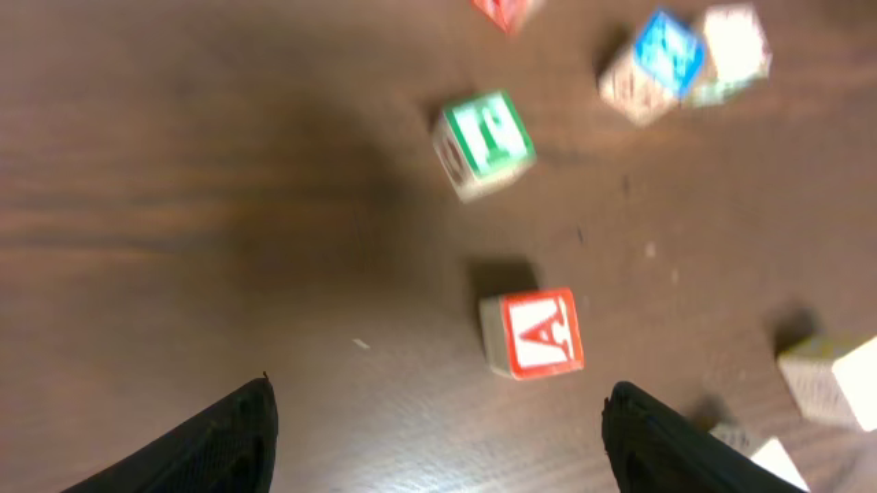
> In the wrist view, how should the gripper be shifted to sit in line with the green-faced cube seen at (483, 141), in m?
right 0.017m, then up 0.032m
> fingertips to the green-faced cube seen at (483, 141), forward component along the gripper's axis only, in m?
0.107m
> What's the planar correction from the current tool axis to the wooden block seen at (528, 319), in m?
right 0.034m, then down 0.027m
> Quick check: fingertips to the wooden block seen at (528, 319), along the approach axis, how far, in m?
0.069m
